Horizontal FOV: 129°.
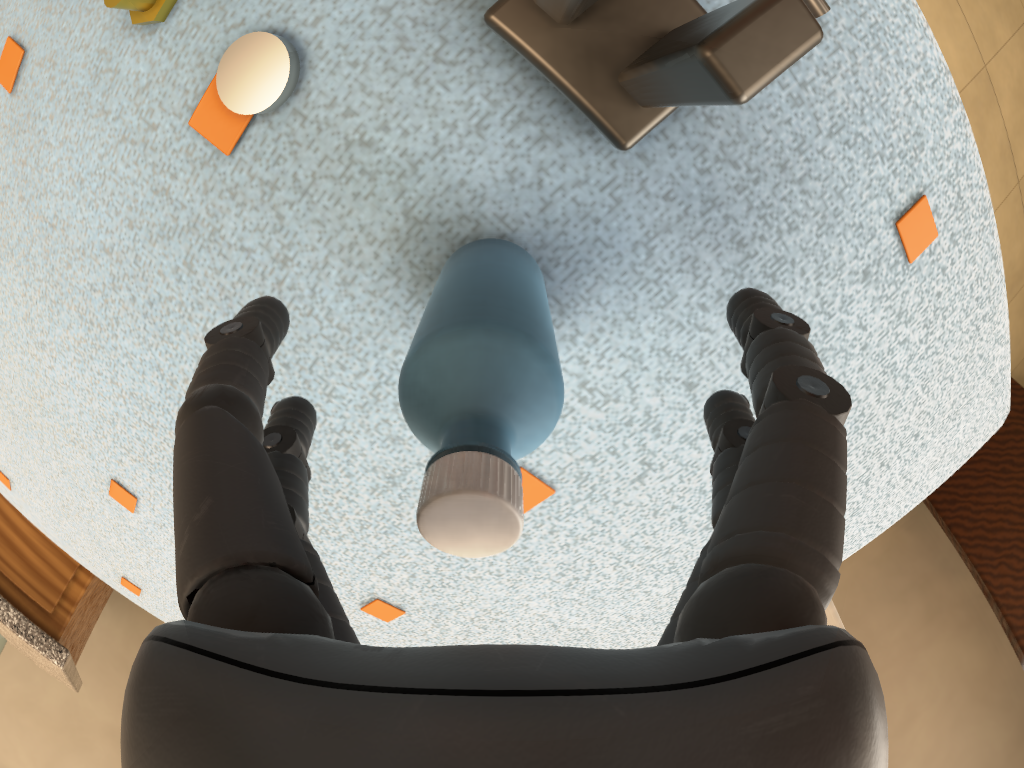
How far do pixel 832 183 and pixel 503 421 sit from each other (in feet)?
0.78

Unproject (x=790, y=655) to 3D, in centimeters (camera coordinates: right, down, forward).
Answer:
(2.4, 2.4, 3.0)

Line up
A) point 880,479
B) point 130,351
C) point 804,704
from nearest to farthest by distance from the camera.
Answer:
point 804,704
point 130,351
point 880,479

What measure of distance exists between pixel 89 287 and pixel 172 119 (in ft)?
0.49

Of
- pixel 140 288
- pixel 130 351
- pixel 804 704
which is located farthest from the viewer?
pixel 130 351

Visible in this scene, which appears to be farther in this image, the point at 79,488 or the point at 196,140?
the point at 79,488

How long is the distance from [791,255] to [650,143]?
10.9 centimetres

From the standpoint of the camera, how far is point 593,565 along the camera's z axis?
0.38 meters

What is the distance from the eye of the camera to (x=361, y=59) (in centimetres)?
17.2

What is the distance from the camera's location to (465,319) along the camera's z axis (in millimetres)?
137

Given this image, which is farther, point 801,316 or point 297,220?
point 801,316

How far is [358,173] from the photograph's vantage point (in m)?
0.20

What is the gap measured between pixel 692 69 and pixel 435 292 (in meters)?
0.13

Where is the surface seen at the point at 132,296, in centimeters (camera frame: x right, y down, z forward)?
(-26.1, -6.0, 23.2)

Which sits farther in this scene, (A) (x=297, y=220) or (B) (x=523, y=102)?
(A) (x=297, y=220)

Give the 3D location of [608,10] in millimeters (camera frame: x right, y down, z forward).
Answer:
(41, -157, 143)

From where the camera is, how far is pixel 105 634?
4.441ft

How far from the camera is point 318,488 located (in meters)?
0.32

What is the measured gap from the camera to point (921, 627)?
46.09 inches

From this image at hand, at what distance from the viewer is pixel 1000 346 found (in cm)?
25.2

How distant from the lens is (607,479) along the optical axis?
31.7cm

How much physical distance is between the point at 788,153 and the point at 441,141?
0.18 metres

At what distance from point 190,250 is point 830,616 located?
1447 millimetres
